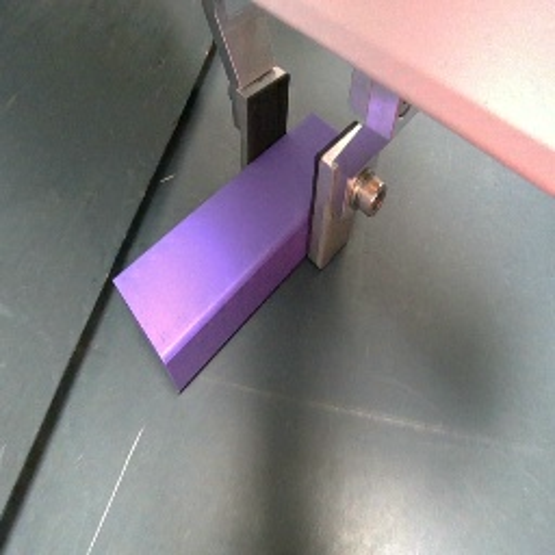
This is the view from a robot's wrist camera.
How far does the block at x=209, y=252 sit from the spot at x=376, y=259?
A. 4.4 cm
B. 7.0 cm
C. 11.1 cm
D. 2.8 cm
=> B
I'm trying to figure out how much farther back the block at x=209, y=252 is than the spot at x=419, y=458. Any idea?
A. 3.2 cm
B. 4.7 cm
=> A
If I drew a straight line from the spot at x=98, y=465 to the spot at x=18, y=428, how long would it be?
A. 2.5 cm
B. 24.1 cm
C. 5.3 cm
D. 11.3 cm
=> A
How far away does the spot at x=246, y=423 sit from the point where this was shot?
A. 16.4 cm
B. 8.0 cm
C. 5.6 cm
D. 11.4 cm
=> D
Distance of the spot at x=111, y=478 relative to the spot at x=419, y=458?
A. 9.9 cm
B. 6.1 cm
C. 25.5 cm
D. 15.9 cm
=> A
